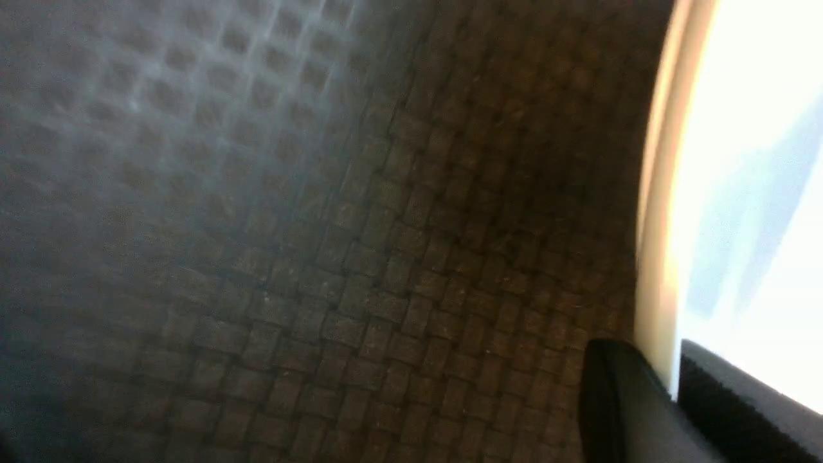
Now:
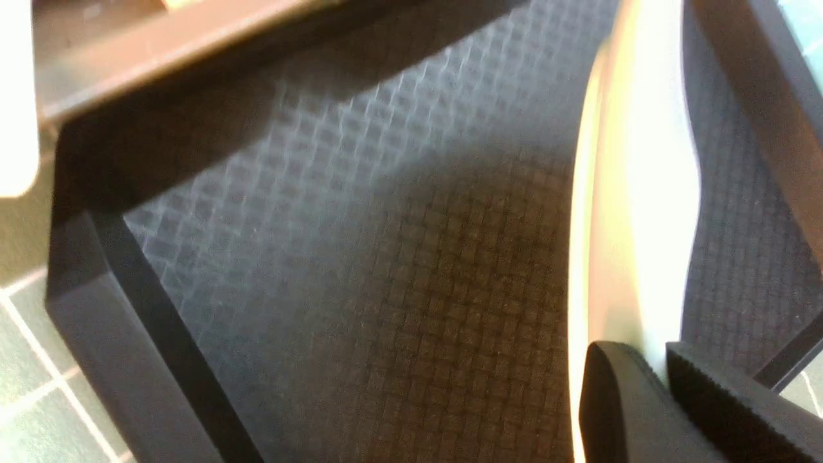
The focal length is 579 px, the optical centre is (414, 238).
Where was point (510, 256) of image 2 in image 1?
[521, 203]
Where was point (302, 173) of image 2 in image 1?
[170, 12]
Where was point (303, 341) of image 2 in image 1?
[152, 322]
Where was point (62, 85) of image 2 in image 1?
out of view
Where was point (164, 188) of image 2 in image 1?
out of view
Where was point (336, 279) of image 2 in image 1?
[225, 216]
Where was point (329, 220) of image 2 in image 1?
[218, 108]
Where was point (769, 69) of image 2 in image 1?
out of view
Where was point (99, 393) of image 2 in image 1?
out of view
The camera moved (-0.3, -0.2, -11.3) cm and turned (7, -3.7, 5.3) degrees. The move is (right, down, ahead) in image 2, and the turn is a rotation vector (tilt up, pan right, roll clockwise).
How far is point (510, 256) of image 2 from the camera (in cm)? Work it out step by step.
In image 1: (521, 203)
Lens distortion: small
With the camera's turn undone = (521, 203) rotated by (-7, 3.7, -5.3) degrees = (560, 262)
Parallax in x = 560 - 510 = 50 px
Pixels from centre = 560 - 414 = 146 px
Depth = (focal length · move right - pixels from centre · move ahead) / parallax = (579 · (-0.3) - 146 · (-11.3)) / 50 = (-173.7 - (-1649.8)) / 50 = 1476.1 / 50 = 29.5 cm
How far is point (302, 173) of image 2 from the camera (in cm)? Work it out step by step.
In image 1: (170, 12)
Lens distortion: small
With the camera's turn undone = (170, 12) rotated by (-7, 3.7, -5.3) degrees = (205, 115)
Parallax in x = 205 - 302 = -97 px
Pixels from centre = 205 - 414 = -209 px
Depth = (focal length · move right - pixels from centre · move ahead) / parallax = (579 · (-0.3) - (-209) · (-11.3)) / (-97) = (-173.7 - 2361.7) / (-97) = -2535.4 / (-97) = 26.1 cm
